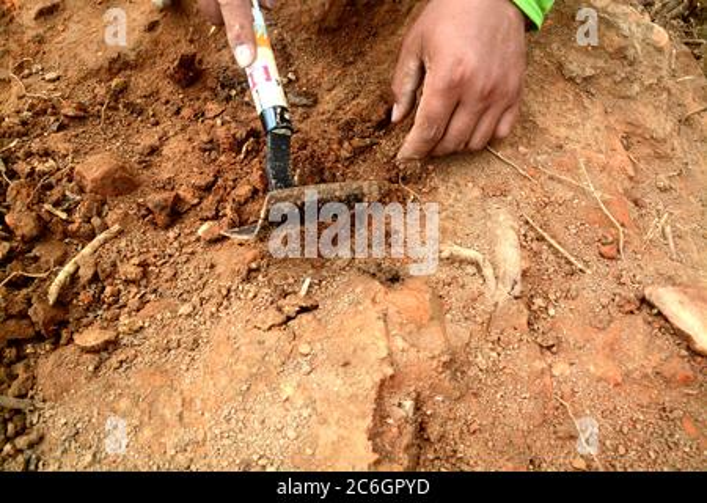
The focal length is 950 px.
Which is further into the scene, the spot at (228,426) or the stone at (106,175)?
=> The stone at (106,175) is the farther one.
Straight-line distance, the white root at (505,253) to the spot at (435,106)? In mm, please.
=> The distance is about 121mm.
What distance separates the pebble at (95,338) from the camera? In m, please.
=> Estimated at 0.663m.
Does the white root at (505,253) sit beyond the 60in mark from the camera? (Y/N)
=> N
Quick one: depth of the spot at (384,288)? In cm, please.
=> Estimated at 67.2cm.
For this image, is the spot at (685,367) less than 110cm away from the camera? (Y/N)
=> Y
